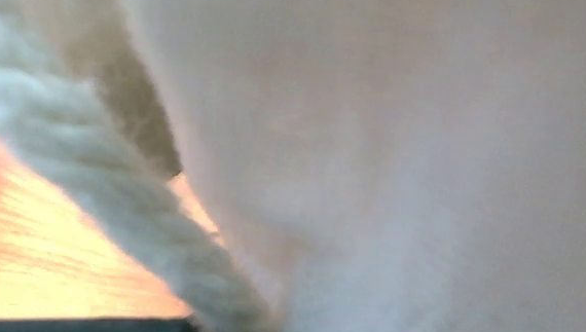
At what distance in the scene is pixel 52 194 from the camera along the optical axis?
0.611 feet

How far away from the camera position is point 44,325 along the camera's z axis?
0.035m

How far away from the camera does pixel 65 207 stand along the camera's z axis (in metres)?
0.181

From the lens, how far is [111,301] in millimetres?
149

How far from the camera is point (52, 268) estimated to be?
0.161 metres

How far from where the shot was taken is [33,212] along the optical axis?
0.180 meters
